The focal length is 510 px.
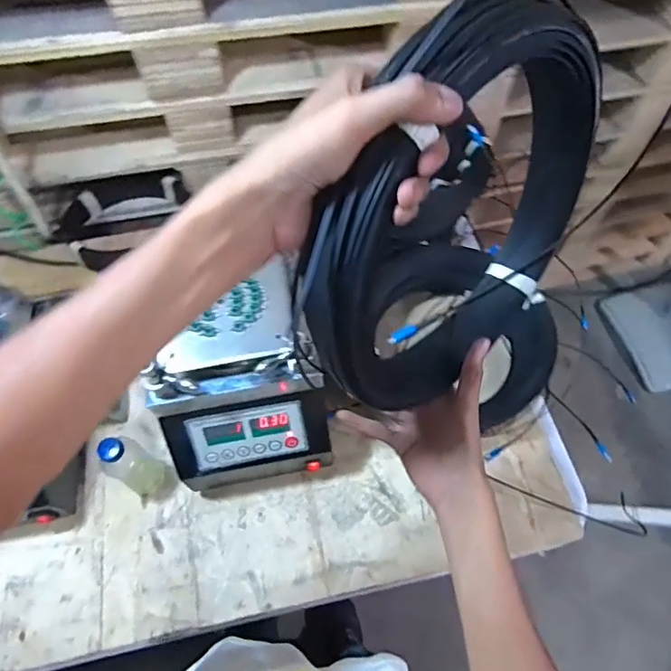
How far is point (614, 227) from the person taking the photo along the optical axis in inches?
69.93

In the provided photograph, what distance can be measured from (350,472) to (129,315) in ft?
1.95

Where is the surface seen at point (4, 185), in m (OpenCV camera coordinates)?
(-0.639, -0.288, 0.975)

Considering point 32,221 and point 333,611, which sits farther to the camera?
point 333,611

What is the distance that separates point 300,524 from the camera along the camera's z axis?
0.78 meters

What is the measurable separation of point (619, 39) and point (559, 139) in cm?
88.6

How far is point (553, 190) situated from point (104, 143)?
0.94m

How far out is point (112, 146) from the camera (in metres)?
1.06

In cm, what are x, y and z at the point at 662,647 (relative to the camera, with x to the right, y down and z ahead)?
(90.8, 86.5, 140.5)

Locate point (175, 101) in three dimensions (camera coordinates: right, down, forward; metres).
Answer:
(-0.297, -0.435, 0.941)

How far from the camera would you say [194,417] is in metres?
0.67

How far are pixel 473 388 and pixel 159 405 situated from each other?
389 millimetres

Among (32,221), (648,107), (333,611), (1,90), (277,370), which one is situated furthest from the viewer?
(333,611)

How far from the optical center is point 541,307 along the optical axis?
0.82 metres

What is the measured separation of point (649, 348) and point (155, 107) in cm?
164.5

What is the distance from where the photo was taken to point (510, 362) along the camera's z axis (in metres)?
0.90

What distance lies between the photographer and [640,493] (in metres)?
1.52

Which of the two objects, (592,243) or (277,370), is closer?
(277,370)

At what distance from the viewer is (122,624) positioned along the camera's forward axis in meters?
0.72

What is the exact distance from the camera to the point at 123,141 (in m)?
1.05

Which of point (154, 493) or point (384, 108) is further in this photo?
point (154, 493)

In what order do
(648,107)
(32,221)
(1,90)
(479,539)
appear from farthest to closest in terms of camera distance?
(648,107), (32,221), (1,90), (479,539)

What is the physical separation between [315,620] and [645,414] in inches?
48.25
